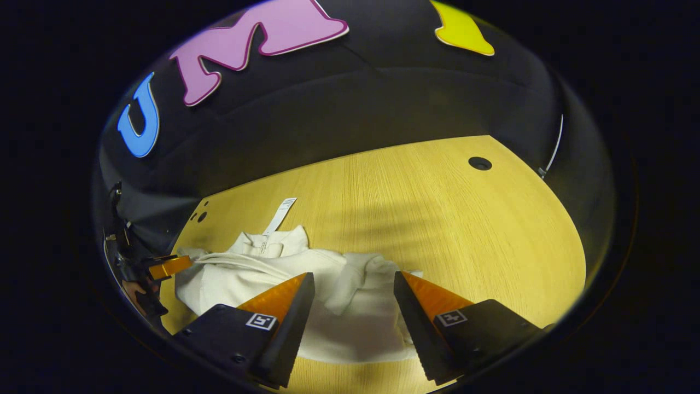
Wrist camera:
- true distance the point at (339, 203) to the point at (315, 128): 8.2 in
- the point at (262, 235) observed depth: 12.7 in
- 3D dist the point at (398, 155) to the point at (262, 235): 14.8 in
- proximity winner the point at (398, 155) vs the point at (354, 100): The point at (354, 100)
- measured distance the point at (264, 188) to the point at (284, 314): 18.5 in
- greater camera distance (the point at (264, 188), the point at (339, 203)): The point at (264, 188)
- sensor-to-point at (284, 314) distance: 3.0 in
